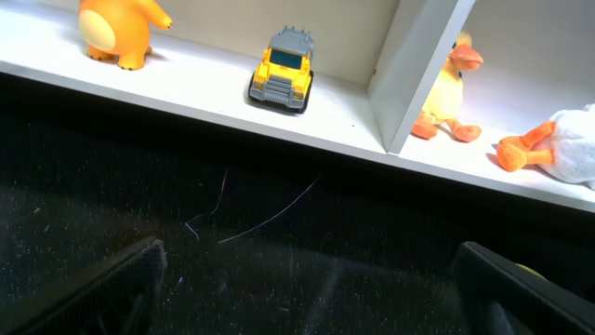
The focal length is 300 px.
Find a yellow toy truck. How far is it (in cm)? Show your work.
Position in the image: (284, 74)
Edges: (275, 104), (297, 31)
Size in pixels = sqrt((297 - 275)^2 + (104 - 31)^2) = 76 px
Real size: about 7.6 cm
Distance = focal length * real size / size in pixels = 300 * 7.6 / 76 = 30.0 cm
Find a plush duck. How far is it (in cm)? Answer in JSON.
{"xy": [441, 108], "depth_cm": 34.3}
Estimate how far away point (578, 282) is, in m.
0.349
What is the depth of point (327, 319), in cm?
24.5
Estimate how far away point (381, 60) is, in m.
0.414
